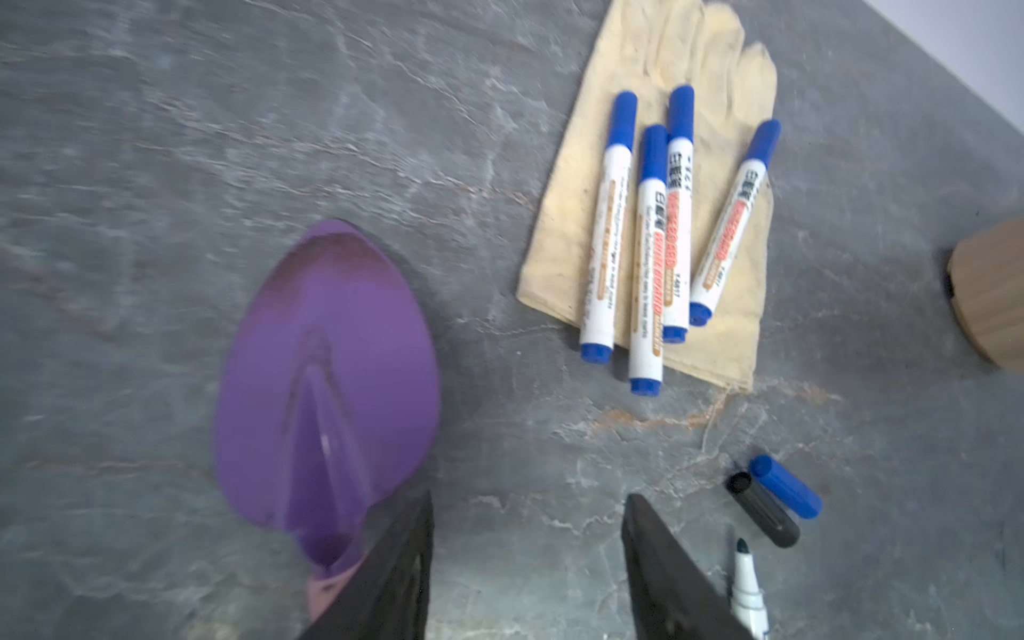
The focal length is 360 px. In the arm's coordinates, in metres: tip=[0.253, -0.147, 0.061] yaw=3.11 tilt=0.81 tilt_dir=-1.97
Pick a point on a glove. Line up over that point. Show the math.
Glove: at (655, 55)
Spot straight below the gripper: (469, 491)
Gap right in the picture ≈ 0.104 m
Gap up in the picture ≈ 0.224 m
Picture right, in the arm's axes = (cos(yaw), sin(yaw)) = (cos(3.11), sin(3.11)) = (-1.000, 0.032)
Picture up, in the arm's axes = (-sin(yaw), cos(yaw)) = (-0.032, -1.000)
Move = gap right * picture right + gap up * picture up = 0.104 * (-1.000, 0.032) + 0.224 * (-0.032, -1.000) = (-0.111, -0.221) m
Goal = tip + move = (0.253, -0.147) + (-0.111, -0.221) = (0.142, -0.368) m
Distance to move = sqrt((-0.111)^2 + (-0.221)^2) = 0.247 m
Lined up before the move (within 0.02 m)? 0.247 >= 0.02, so no
